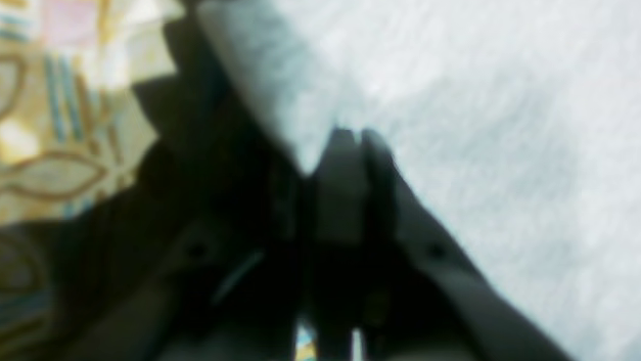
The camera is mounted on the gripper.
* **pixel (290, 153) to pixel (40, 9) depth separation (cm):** 2.3
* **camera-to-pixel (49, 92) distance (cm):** 8.6
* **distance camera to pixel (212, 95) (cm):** 10.0
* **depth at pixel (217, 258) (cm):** 8.6
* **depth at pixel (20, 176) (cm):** 8.6
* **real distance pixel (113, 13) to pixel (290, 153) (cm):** 3.8
